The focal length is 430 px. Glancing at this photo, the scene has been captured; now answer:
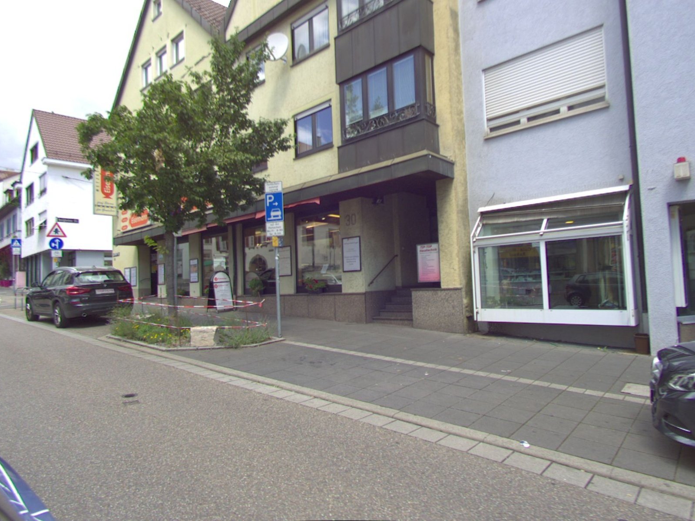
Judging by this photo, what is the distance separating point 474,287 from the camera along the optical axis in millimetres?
9396

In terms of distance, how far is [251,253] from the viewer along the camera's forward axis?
14.9 m

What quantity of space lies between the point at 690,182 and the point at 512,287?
129 inches

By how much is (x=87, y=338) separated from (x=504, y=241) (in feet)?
32.8

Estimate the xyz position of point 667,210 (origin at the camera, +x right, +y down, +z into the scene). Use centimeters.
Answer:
(501, -77, 677)

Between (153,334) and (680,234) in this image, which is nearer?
(680,234)

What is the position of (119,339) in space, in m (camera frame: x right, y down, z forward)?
(-5.15, 1.73, 9.81)

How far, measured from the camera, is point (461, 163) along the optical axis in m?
9.40

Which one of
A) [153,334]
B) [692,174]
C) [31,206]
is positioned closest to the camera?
[692,174]

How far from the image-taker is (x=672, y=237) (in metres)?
6.72

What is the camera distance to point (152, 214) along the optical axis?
9698 millimetres

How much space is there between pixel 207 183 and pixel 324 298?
4.17 m

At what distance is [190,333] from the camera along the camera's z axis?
31.3 feet

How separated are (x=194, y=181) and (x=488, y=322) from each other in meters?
6.70

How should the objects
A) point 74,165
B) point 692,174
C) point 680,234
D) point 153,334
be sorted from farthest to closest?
point 74,165 > point 153,334 > point 680,234 > point 692,174

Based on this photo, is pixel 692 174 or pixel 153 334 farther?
pixel 153 334

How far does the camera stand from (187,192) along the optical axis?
876 centimetres

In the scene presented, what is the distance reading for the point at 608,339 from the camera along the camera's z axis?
7732mm

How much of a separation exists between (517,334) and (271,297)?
7.57m

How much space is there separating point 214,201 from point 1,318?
1200 centimetres

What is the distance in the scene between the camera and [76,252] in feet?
101

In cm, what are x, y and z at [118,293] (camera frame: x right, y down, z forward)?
(-656, 92, 1243)

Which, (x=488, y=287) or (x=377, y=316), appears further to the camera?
(x=377, y=316)
